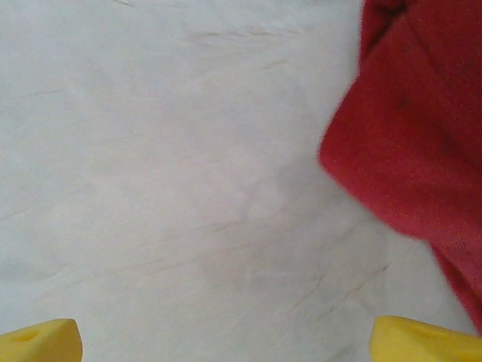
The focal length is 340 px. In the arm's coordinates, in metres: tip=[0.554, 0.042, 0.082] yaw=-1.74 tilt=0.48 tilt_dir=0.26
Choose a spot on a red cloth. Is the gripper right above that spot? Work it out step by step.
Red cloth: pixel (429, 154)
Spot straight below the gripper: (254, 279)
Error right in the image ≈ 0.058 m
Error up in the image ≈ 0.049 m
Image right, in the arm's axes = (cos(yaw), sin(yaw)) = (cos(-1.74), sin(-1.74)) = (-0.168, -0.986)
Image up, in the arm's axes = (-sin(yaw), cos(yaw)) = (0.986, -0.168)
Move = error right · image right + error up · image up = 0.058 · (-0.168, -0.986) + 0.049 · (0.986, -0.168) = (0.039, -0.065) m
New position = tip + move = (0.554, 0.042) + (0.039, -0.065) = (0.593, -0.023) m
Distance to move = √(0.039² + (-0.065)²) = 0.076 m
Lined up (within 0.02 m)? 0.076 ≥ 0.02, so no
